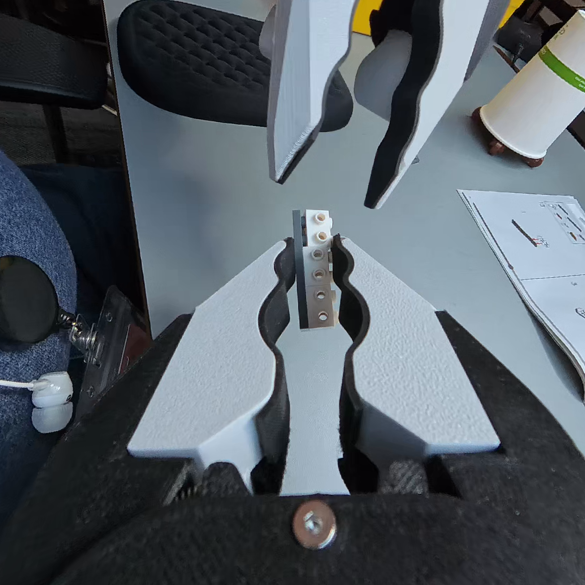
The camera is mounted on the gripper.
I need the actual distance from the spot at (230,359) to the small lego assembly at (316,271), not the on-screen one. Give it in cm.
It's about 6.4 cm.
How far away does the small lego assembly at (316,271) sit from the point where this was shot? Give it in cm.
Around 13.8 cm.
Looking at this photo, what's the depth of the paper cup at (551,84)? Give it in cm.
It's 31.1 cm away.
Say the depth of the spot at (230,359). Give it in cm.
Its depth is about 8.4 cm.
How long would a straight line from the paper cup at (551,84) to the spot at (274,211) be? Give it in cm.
Approximately 30.1 cm.
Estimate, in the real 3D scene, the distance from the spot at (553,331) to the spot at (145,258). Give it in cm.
About 27.9 cm.
